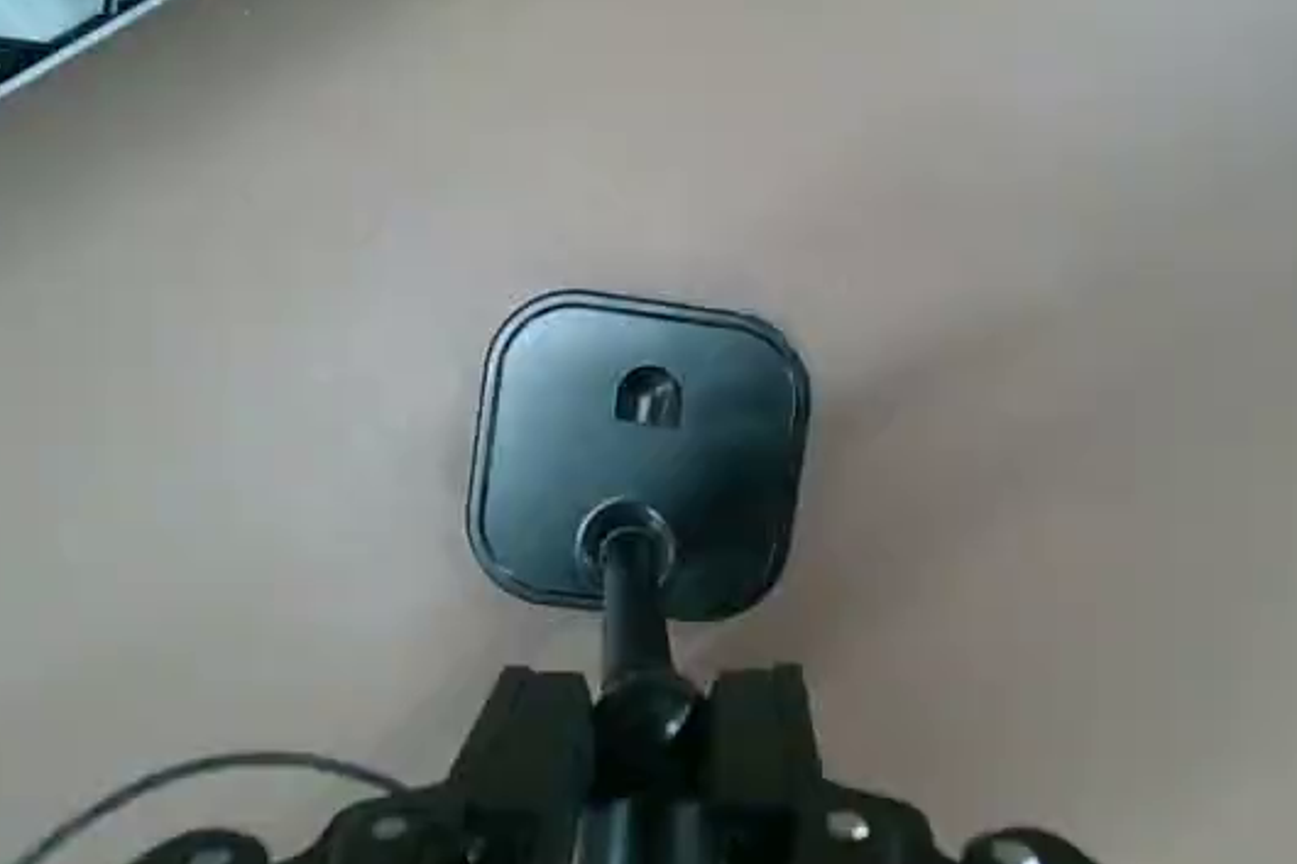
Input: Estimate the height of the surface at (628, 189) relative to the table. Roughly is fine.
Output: roughly 0 cm
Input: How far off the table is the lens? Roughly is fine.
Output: roughly 38 cm
